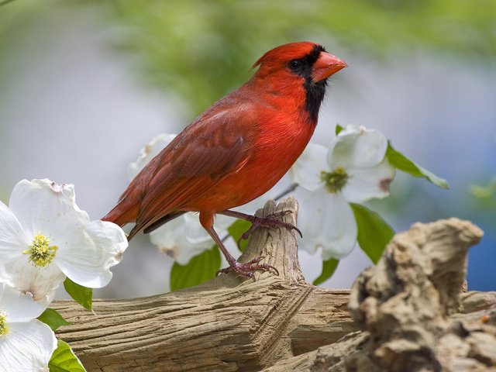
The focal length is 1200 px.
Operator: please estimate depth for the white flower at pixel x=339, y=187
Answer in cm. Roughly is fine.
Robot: 77 centimetres
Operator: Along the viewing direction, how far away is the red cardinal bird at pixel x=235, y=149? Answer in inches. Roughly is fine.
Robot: 31 inches
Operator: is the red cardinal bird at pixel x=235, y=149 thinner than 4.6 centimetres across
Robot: No
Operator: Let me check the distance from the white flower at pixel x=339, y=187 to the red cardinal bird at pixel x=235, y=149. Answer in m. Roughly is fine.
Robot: 0.07 metres
